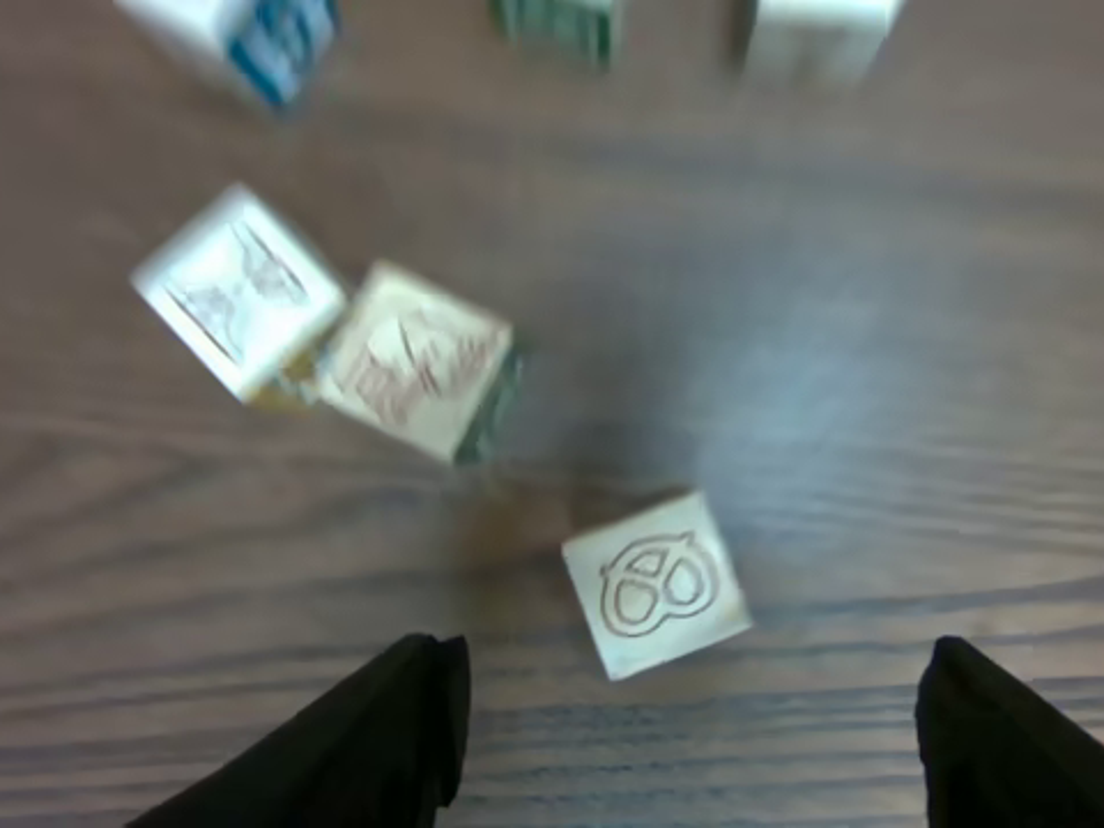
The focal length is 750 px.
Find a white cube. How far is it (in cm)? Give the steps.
Pixel: (652, 573)
Edges: (586, 612), (728, 559)
Span in pixels = sqrt((728 - 586)^2 + (612 - 559)^2) = 152 px
Real span ≈ 3.0 cm
Distance from the camera = focal length * real span / span in pixels = 750 * 3.0 / 152 = 14.8 cm
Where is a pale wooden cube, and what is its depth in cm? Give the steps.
Pixel: (238, 286)
Edges: (200, 357), (311, 253)
Span in pixels = sqrt((311 - 200)^2 + (357 - 253)^2) = 152 px
Real span ≈ 3.0 cm
Distance from the camera = focal length * real span / span in pixels = 750 * 3.0 / 152 = 14.8 cm
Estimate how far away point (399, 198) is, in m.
0.181
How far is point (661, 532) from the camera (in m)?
0.147
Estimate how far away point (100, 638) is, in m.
0.171
